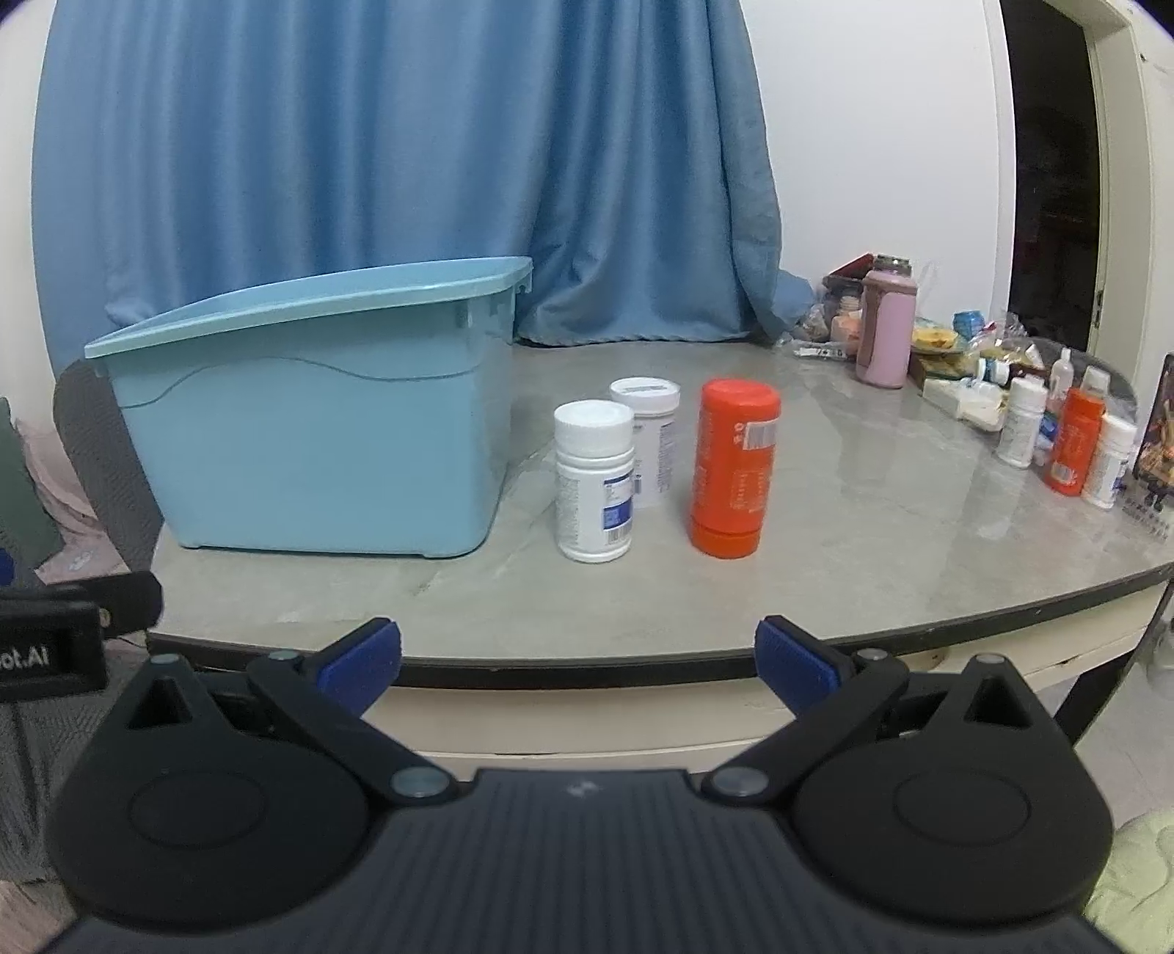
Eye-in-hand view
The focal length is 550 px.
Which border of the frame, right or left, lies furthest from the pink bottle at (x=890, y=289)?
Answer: Left.
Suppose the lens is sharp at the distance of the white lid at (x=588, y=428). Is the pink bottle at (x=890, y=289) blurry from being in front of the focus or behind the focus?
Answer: Behind the focus.
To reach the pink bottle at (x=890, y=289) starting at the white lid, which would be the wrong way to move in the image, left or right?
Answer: Left.
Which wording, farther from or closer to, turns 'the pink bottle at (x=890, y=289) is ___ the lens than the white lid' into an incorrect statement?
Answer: Closer to.
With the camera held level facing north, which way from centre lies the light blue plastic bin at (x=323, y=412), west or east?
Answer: West.
